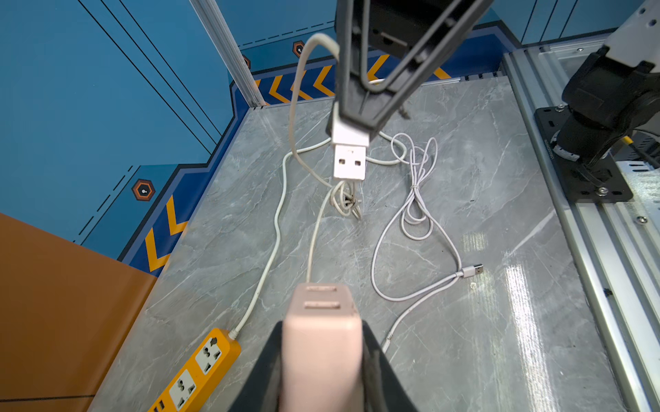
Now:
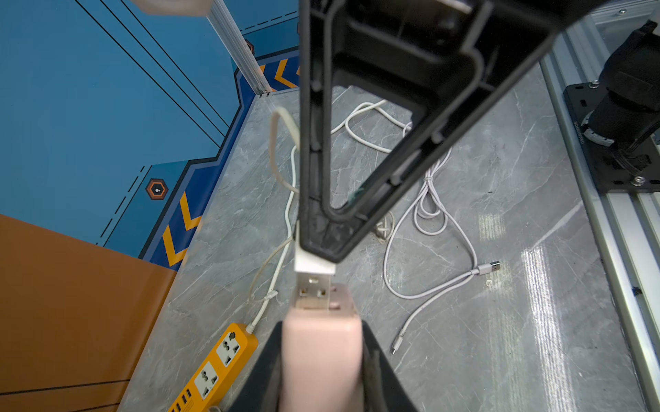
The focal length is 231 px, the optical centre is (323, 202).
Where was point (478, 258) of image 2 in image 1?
[462, 261]
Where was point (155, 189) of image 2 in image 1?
[141, 189]
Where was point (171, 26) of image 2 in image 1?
[171, 36]
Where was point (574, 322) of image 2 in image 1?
[553, 322]
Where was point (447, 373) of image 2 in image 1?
[434, 375]
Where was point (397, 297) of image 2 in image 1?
[385, 300]
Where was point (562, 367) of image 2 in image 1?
[545, 366]
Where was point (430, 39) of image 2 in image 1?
moved
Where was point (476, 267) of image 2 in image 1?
[461, 269]
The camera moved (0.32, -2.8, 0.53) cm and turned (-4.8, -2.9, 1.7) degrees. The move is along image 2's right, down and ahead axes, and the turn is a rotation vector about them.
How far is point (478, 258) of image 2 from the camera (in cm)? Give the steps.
Match in image 1: (462, 261)
Lens distortion: small
With the camera's turn undone = (462, 261) rotated by (4.8, 2.9, -1.7) degrees = (477, 238)
Parallax in y = 238 - 258 = -20 px
Pixels from centre = 238 - 202 = 36 px
Depth = (focal length * move down - pixels from centre * move ahead) / parallax = (231 * (-2.8) - 36 * 0.53) / (-20) = (-646.8 - 19.08) / (-20) = -665.88 / (-20) = 33.3 cm
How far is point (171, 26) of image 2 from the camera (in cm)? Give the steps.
Match in image 1: (171, 36)
Lens distortion: small, but non-square pixels can throw off triangulation
Estimated depth ≈ 53.3 cm
